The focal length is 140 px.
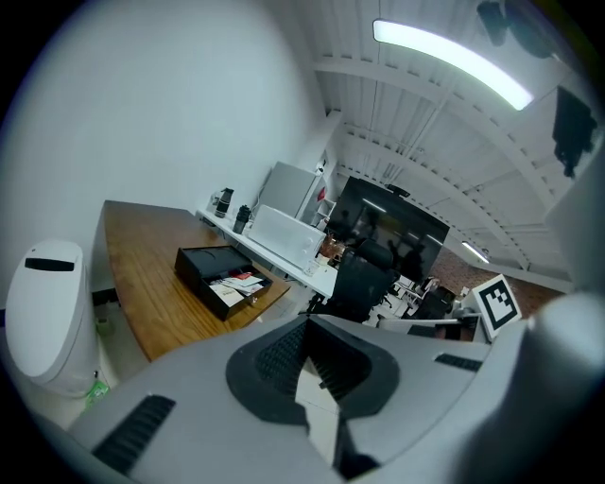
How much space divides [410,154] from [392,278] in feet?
7.318

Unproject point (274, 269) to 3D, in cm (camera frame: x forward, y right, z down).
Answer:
(148.9, -32.8, 27.1)

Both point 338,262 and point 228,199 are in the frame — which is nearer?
point 228,199

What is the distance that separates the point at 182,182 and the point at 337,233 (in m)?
1.393

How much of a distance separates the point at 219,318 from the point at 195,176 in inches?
40.19

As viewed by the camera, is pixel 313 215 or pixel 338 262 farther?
pixel 313 215

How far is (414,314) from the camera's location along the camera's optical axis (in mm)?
1662

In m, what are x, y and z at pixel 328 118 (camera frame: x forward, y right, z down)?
(1.841, 0.365, -2.010)

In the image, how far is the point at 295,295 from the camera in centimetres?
198.5

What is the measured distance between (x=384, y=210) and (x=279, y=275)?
54.49 inches

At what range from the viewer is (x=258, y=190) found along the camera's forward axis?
151.3 cm

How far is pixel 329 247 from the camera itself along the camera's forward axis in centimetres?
116.2

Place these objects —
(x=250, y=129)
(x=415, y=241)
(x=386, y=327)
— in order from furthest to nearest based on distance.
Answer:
(x=415, y=241), (x=250, y=129), (x=386, y=327)

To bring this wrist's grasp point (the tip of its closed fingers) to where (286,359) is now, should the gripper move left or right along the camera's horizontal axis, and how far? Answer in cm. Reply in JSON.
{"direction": "left", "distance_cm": 2.0}

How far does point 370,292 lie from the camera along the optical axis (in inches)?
45.91

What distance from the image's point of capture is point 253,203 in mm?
1566

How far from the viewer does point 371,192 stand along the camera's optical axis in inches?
53.10

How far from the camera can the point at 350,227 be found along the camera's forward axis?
55.74 inches

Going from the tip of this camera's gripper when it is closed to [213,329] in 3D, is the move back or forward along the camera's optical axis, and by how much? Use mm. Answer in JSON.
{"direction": "forward", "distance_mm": 170}

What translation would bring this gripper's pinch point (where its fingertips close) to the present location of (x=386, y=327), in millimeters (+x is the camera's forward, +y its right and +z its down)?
(45, 96, 54)

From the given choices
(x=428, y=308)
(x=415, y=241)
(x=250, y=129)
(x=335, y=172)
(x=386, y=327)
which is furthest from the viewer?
(x=335, y=172)

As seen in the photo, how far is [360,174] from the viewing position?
146.32 inches

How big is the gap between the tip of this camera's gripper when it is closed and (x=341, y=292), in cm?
121.3

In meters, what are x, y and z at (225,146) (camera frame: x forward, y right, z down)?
(0.900, -0.619, -0.756)

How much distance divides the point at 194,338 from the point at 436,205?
4522 millimetres

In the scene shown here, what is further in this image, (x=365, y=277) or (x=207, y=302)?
(x=365, y=277)

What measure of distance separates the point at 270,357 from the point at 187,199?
123.1 centimetres
